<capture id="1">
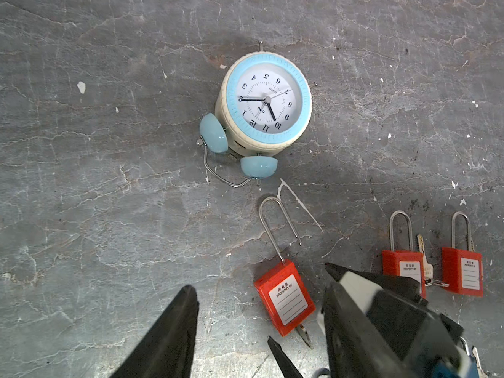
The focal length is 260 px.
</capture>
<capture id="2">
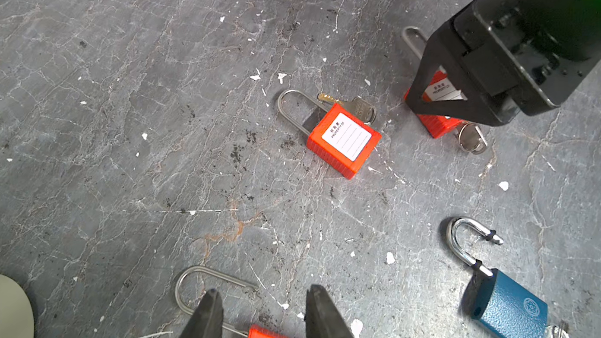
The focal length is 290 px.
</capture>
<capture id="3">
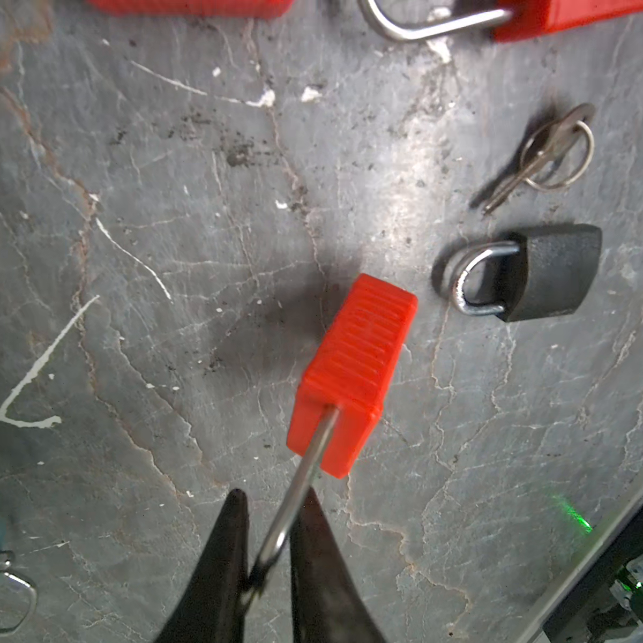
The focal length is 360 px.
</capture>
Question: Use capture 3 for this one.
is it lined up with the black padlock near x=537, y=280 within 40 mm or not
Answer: no

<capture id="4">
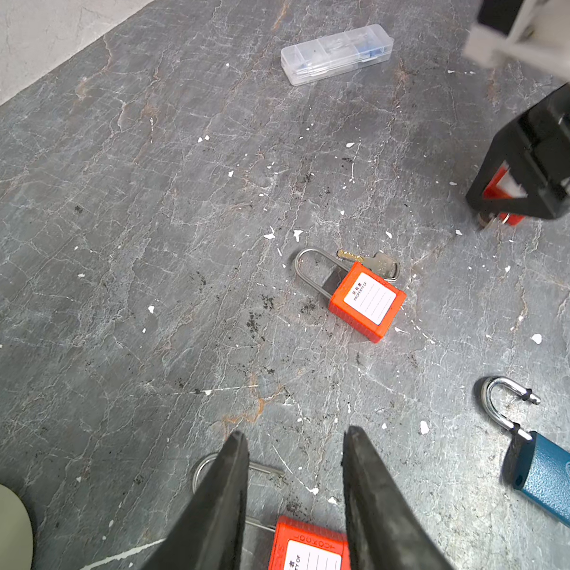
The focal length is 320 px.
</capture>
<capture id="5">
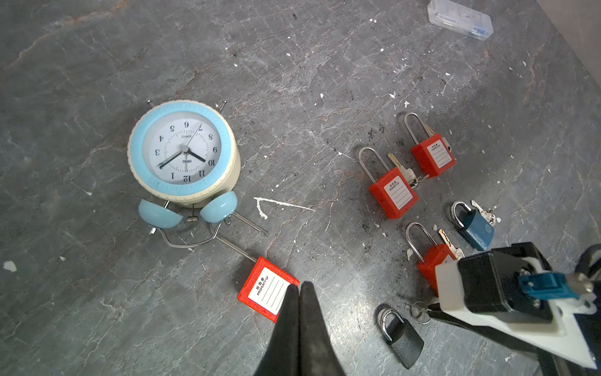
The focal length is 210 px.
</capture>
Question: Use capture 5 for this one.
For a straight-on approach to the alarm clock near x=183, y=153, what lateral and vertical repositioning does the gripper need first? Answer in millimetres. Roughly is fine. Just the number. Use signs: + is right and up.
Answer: -96, +25

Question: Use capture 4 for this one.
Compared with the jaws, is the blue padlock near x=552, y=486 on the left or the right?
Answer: right

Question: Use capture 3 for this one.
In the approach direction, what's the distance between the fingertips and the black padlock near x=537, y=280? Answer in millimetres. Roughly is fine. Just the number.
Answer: 54

